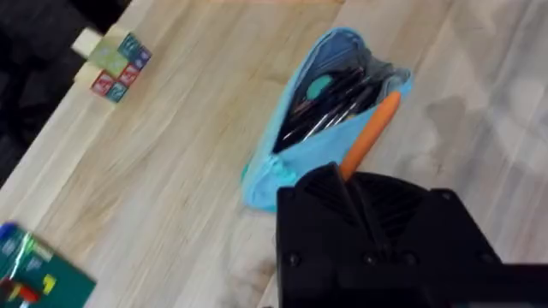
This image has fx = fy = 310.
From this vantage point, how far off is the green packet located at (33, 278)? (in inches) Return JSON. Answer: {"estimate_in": 16.1}
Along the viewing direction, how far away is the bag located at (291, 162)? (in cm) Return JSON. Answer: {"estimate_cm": 33.1}
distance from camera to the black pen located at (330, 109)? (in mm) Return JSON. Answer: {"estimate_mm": 389}
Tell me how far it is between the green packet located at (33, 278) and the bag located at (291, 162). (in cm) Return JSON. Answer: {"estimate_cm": 37.4}
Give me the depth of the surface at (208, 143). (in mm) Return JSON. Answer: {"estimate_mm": 437}
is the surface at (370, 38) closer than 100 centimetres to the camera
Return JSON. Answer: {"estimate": true}
